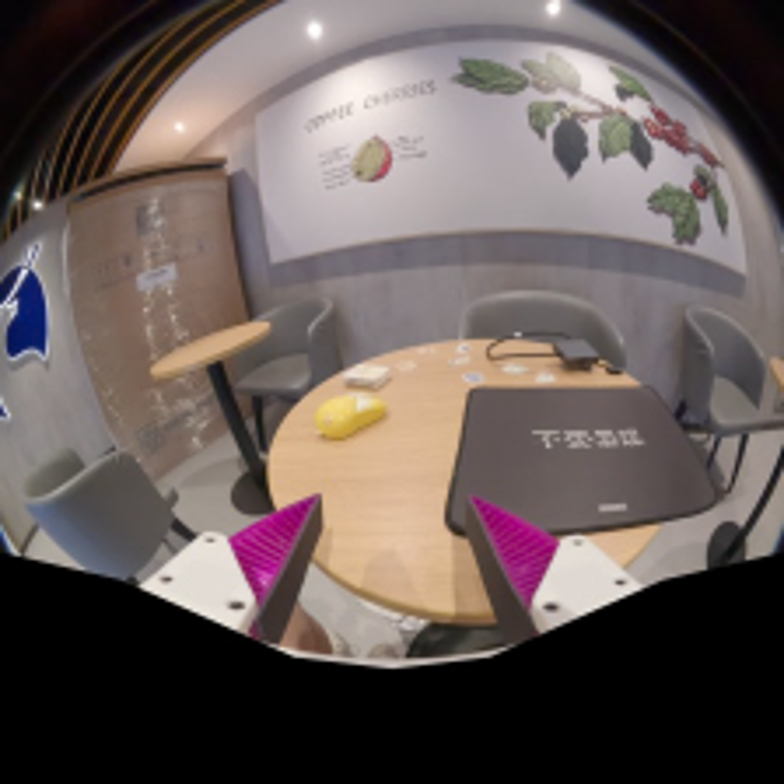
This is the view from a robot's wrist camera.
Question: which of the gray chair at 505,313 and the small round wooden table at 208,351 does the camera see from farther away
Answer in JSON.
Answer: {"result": "gray chair"}

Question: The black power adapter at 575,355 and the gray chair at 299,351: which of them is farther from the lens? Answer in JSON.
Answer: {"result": "gray chair"}

